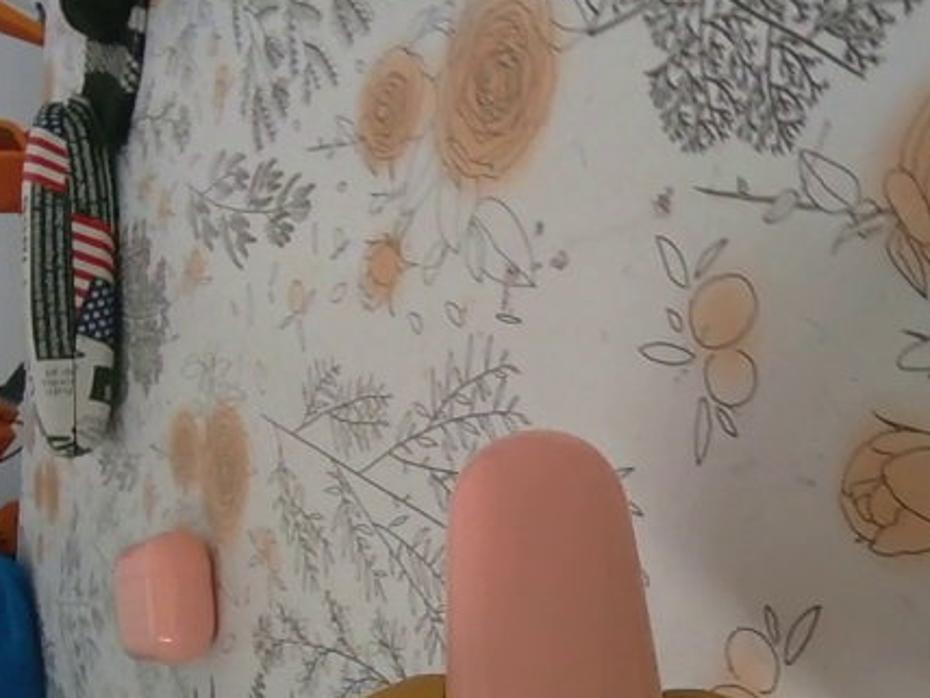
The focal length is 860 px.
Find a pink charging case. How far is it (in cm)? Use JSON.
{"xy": [164, 590], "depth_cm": 28.0}
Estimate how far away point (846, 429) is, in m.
0.114
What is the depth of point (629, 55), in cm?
14.4
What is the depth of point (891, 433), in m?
0.109
